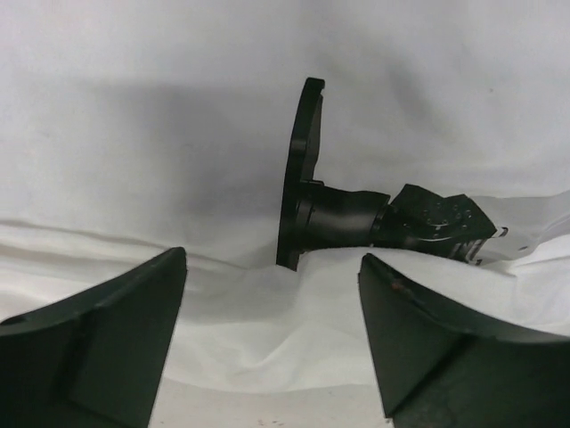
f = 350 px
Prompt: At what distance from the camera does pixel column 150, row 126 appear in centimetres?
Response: 12.4 cm

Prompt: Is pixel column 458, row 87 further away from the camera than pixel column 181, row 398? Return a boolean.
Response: False

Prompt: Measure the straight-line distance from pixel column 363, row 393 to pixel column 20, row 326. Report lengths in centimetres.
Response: 25.1 cm

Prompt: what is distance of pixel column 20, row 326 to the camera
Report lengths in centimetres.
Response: 6.7 cm

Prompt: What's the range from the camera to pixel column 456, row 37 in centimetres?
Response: 10.8 cm

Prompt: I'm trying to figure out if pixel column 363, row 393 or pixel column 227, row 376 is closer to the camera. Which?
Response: Pixel column 227, row 376

